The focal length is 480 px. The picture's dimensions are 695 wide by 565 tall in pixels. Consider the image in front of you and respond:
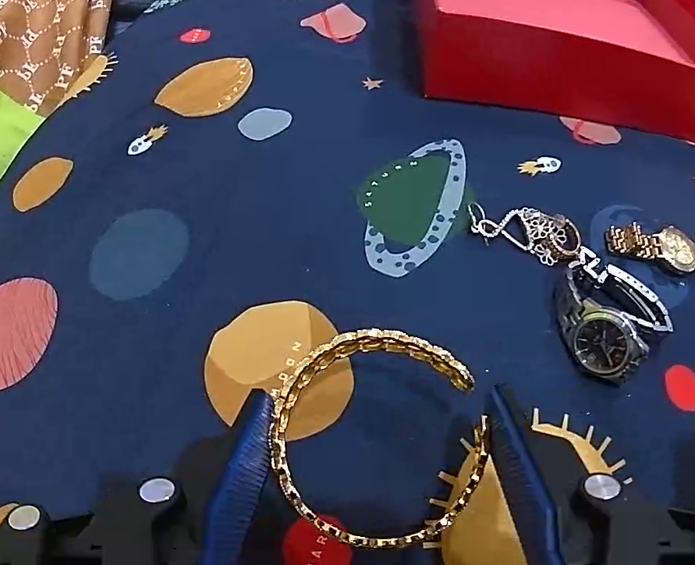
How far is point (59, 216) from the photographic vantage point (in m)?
0.178

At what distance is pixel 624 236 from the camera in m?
0.177

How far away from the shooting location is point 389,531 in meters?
0.120

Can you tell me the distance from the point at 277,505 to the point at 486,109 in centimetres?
19.7

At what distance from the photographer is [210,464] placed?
0.083m

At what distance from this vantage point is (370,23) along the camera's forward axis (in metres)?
0.268

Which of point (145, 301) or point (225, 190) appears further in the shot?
point (225, 190)

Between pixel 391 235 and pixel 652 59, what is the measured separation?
0.160 m

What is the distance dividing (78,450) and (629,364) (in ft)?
0.582

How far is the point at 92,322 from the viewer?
0.152m

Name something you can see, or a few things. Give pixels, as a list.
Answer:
- gold chain bangle (377, 443)

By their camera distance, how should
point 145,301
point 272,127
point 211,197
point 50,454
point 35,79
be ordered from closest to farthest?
point 50,454 < point 145,301 < point 211,197 < point 272,127 < point 35,79

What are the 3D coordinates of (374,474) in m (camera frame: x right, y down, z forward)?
(0.007, 0.055, 0.129)

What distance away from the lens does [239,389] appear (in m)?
0.142

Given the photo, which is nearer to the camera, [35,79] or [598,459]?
[598,459]

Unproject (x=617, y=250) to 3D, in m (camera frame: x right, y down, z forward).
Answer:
(0.110, -0.013, 0.173)

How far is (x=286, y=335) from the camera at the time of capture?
0.501 ft

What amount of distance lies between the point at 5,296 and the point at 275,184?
12.1cm
